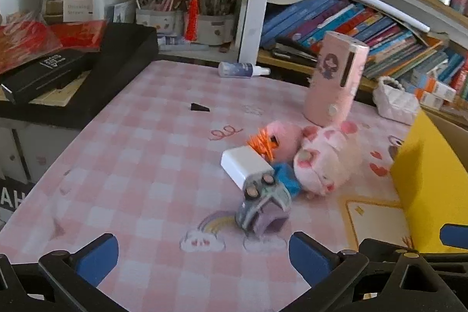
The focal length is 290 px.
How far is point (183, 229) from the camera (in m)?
0.282
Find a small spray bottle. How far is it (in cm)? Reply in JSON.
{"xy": [242, 69], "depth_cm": 60.3}
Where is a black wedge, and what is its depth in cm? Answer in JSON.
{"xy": [199, 107], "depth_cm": 47.7}
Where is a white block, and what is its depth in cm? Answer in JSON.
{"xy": [244, 166], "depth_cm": 33.3}
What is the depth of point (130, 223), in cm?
28.0
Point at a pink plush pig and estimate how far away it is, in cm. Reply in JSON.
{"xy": [326, 163], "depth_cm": 30.9}
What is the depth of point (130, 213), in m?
0.289
